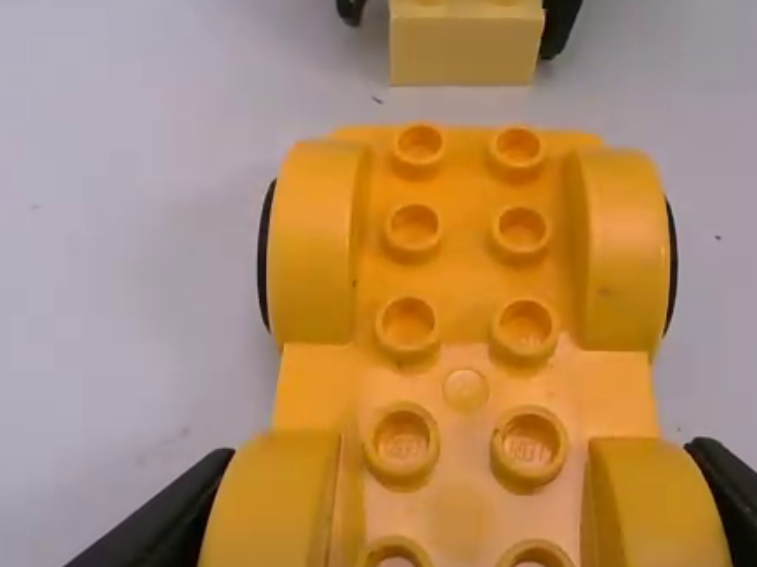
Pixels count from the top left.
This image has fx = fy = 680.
What lateral offset do the fingertips have to make up to be aligned with the yellow plastic block at (465, 0) in centimeters? Leave out the unit. Count right as positive.
Answer:
+0.1
In the wrist cam view, is the yellow plastic block at (465, 0) up or down from where the gripper points, and by how much in centimeters? Leave out the unit. Positive means up.
Answer:
+5.5
how far ahead of the gripper tips is the yellow plastic block at (465, 0) along its axis
Give it in centimeters. Leave out the unit.
Answer:
7.5
